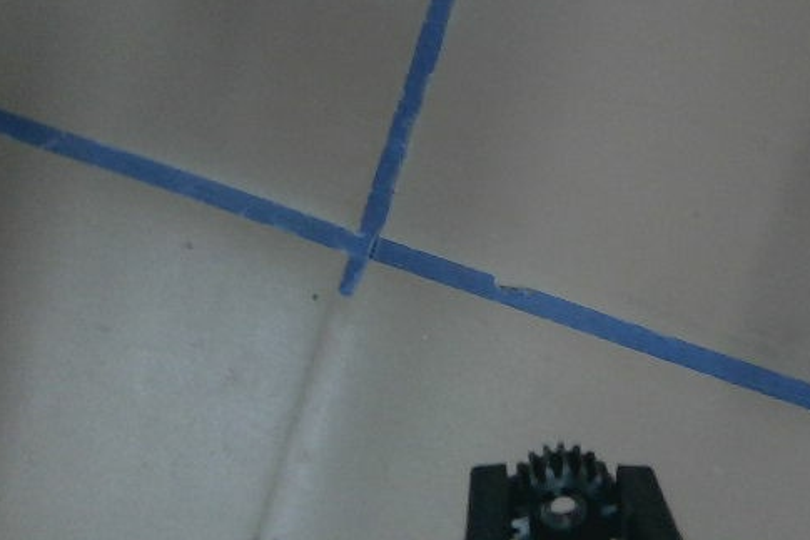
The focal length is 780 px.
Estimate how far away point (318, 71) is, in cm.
31.7
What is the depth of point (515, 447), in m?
0.319
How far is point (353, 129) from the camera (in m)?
0.317
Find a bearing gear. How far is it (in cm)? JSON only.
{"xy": [565, 485], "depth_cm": 14.4}
